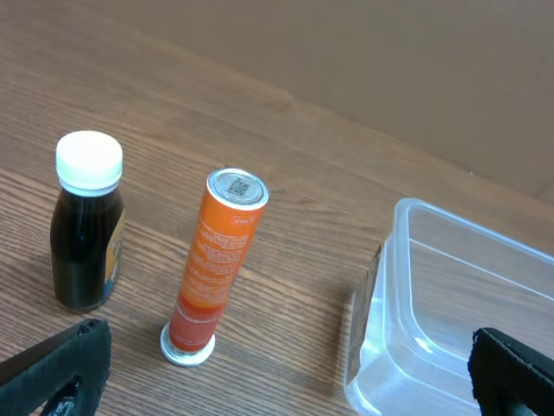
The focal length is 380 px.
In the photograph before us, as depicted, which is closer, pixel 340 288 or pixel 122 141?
pixel 340 288

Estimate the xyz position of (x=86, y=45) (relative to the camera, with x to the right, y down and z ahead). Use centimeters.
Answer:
(-25.3, -21.6, 50.7)

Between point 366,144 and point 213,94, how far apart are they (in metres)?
0.231

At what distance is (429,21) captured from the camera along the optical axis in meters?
0.505

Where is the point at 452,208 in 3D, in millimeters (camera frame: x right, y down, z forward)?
(236, 1, 498)

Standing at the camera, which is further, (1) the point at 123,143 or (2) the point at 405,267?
(1) the point at 123,143

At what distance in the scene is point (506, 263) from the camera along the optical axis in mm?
302

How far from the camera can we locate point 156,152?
1.267 feet

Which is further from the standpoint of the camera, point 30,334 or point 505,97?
point 505,97

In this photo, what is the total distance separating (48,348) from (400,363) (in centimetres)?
19.0

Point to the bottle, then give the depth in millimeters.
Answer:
(85, 224), 194 millimeters

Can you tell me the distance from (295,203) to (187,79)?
261mm

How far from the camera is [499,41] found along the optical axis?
49.7cm

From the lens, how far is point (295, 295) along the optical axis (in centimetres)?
30.6

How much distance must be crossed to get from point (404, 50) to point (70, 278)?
51.1 centimetres

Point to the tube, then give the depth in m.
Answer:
[216, 272], 0.180 m

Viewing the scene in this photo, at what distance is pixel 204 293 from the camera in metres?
0.191

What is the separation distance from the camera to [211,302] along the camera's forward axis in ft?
0.648

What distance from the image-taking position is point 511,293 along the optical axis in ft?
1.072
